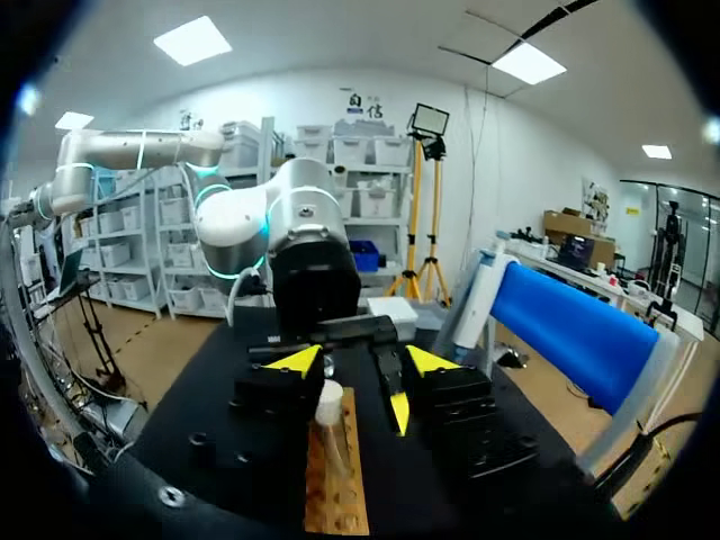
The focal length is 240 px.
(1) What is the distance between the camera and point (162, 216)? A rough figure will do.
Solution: 1.6 m
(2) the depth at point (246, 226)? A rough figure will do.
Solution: 0.3 m
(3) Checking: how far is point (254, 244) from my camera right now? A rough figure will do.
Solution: 0.3 m
